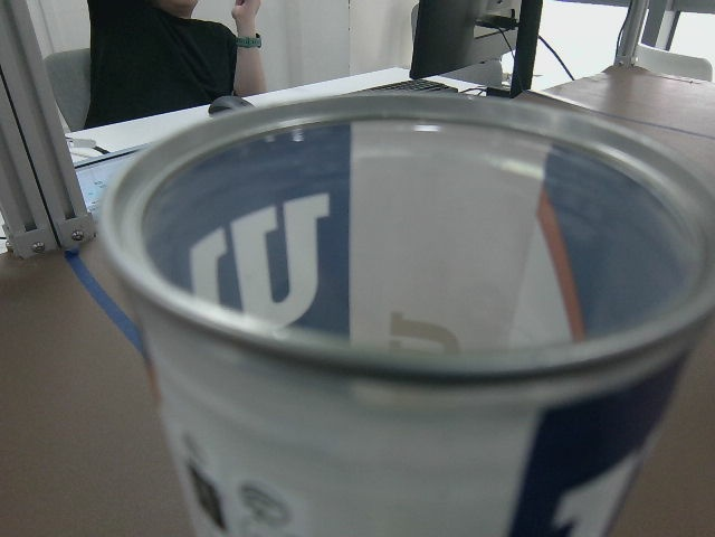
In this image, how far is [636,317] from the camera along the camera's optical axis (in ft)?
0.551

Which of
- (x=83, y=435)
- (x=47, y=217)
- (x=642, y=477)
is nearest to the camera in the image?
(x=642, y=477)

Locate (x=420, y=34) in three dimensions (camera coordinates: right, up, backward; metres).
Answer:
(0.104, 0.391, -0.858)

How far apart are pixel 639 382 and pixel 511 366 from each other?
35 mm

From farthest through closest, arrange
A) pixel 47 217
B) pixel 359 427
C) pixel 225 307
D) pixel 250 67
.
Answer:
pixel 250 67, pixel 47 217, pixel 225 307, pixel 359 427

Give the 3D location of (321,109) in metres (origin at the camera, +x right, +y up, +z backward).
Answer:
(-0.017, 0.074, -0.237)

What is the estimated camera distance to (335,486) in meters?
0.113

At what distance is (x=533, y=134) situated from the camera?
0.233m

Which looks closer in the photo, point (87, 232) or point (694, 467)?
point (694, 467)

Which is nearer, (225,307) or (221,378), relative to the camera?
(221,378)

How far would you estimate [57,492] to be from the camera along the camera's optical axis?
0.263 metres

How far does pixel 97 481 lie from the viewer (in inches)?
10.59

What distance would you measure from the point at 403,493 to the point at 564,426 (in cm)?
3.1

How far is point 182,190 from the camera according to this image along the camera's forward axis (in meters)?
0.154

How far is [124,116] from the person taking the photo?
1359mm

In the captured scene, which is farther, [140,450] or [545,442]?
[140,450]

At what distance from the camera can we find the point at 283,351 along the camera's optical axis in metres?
0.081

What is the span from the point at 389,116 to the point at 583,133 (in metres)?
0.086

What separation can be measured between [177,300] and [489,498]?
6.4cm

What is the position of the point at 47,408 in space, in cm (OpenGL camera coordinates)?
(-18.6, -8.3, -31.0)

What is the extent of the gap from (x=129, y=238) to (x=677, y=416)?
320mm

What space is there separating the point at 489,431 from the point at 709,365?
0.336 metres

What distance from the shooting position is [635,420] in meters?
0.104
